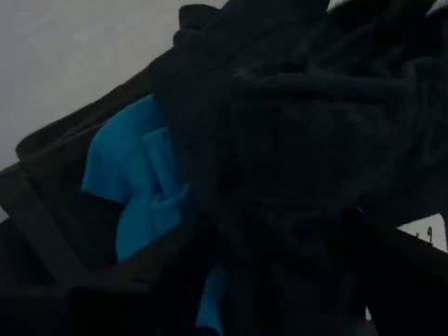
Input: Say whether the cloth at pixel (x=324, y=105) is less than 8 centimetres from the pincer tips.
A: Yes
B: No
Output: A
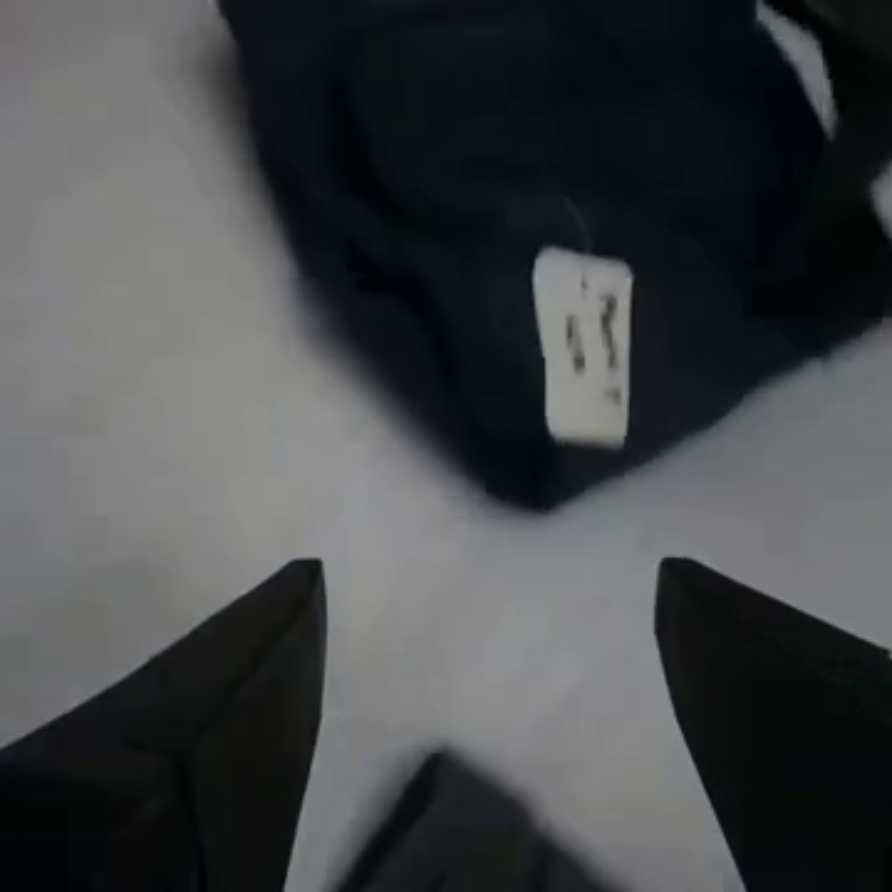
Input: Say whether the navy garment at pixel (x=484, y=132) is less than 8 centimetres from the pincer tips.
A: Yes
B: No
Output: B
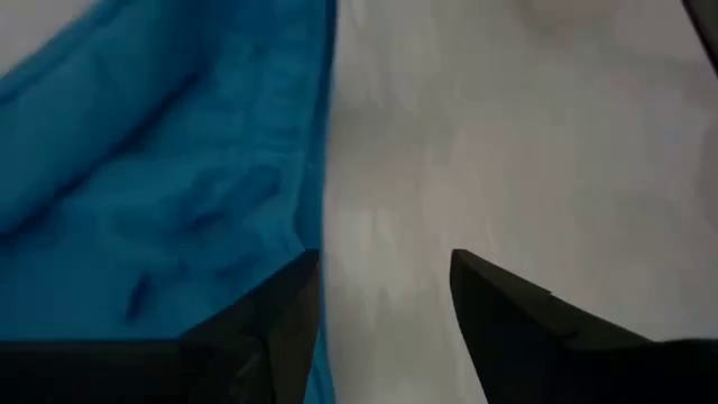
Input: Say whether the blue cloth at pixel (x=165, y=106) is less than 7.5 centimetres from the pincer tips.
A: No
B: Yes
Output: A
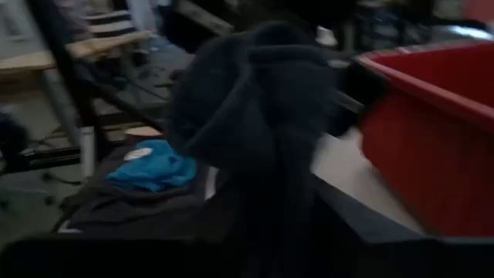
Input: Say whether the blue garment at pixel (x=162, y=170) is less than 100 centimetres from the pincer tips.
A: No
B: Yes
Output: B
